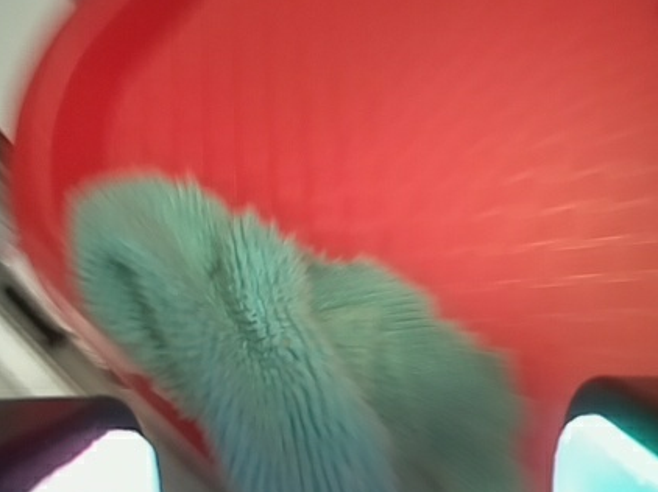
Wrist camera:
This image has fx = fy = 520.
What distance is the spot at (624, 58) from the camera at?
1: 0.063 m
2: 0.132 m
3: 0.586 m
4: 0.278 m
2
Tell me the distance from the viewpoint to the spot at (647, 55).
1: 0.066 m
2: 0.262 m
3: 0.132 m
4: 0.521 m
3
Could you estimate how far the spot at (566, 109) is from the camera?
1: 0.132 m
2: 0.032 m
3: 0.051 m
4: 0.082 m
1
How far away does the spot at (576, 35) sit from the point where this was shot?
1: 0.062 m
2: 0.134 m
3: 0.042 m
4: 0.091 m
2
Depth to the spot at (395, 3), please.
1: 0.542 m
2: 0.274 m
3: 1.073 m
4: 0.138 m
4
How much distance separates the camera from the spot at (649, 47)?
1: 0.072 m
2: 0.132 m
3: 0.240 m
2
